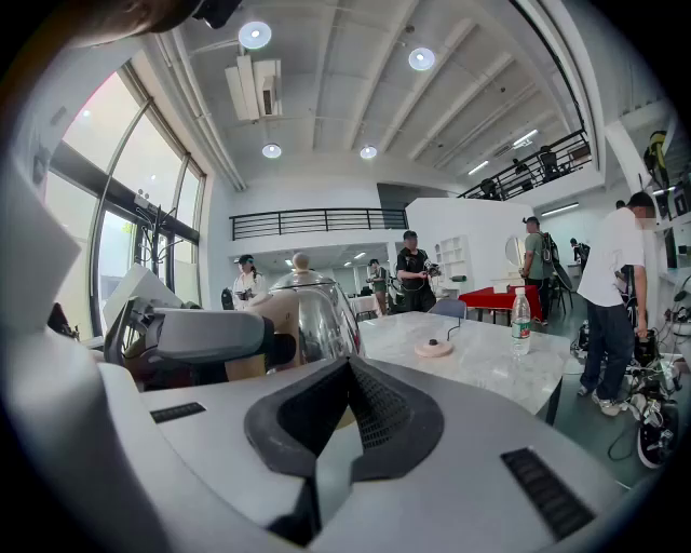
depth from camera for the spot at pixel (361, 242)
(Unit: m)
5.06 m.
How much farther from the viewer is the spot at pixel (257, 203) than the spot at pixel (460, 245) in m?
1.05 m.
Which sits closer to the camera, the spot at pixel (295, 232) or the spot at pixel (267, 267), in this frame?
The spot at pixel (295, 232).
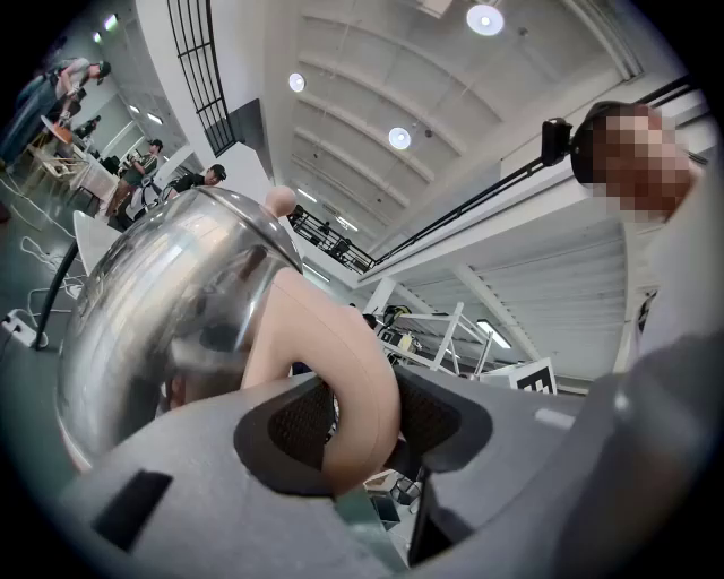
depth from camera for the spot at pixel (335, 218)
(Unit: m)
8.01 m.
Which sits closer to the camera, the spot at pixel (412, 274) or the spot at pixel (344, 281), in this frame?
The spot at pixel (412, 274).
